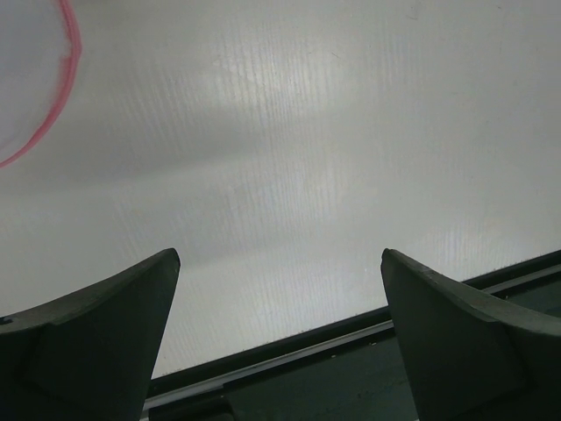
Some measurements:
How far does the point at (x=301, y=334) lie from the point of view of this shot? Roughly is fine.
0.30 m
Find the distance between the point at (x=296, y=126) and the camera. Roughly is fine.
0.23 m
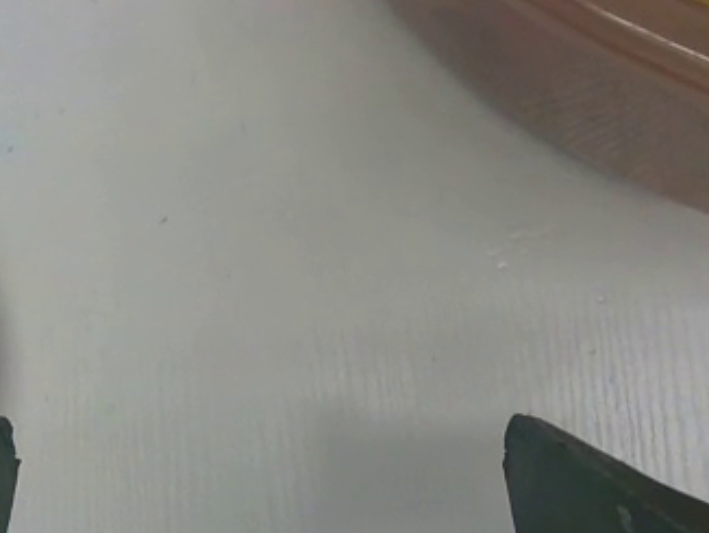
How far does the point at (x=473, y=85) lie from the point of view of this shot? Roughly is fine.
0.32 m
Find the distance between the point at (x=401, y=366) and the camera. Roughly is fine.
0.31 m
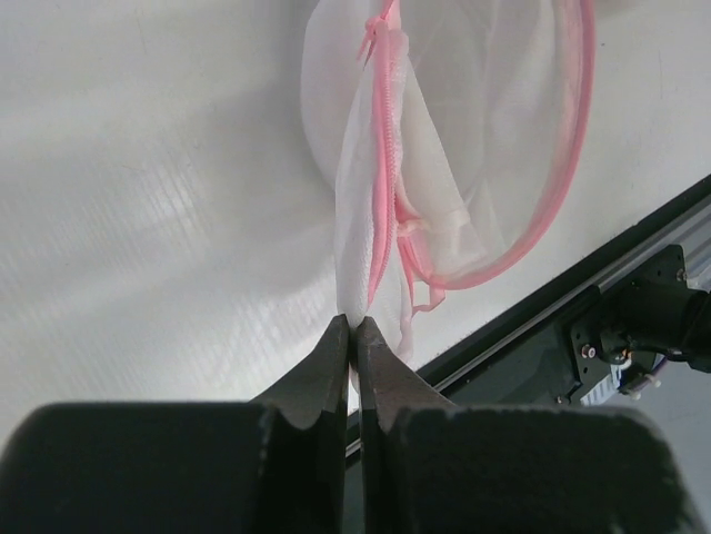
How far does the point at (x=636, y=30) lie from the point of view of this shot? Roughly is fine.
0.41 m
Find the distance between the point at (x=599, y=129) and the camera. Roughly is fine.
0.41 m
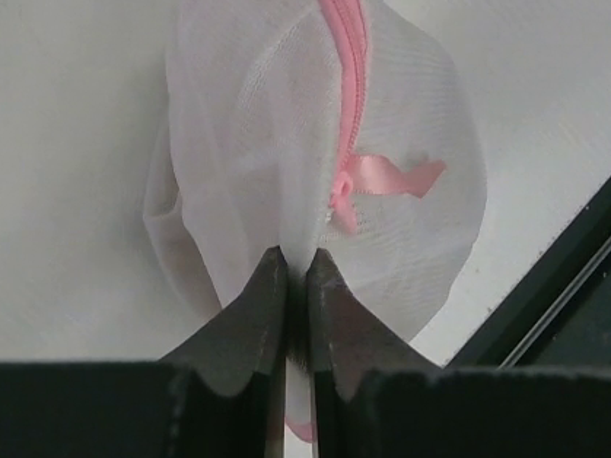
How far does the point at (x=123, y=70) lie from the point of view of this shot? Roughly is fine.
0.28 m
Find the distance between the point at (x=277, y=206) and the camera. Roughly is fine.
0.14 m
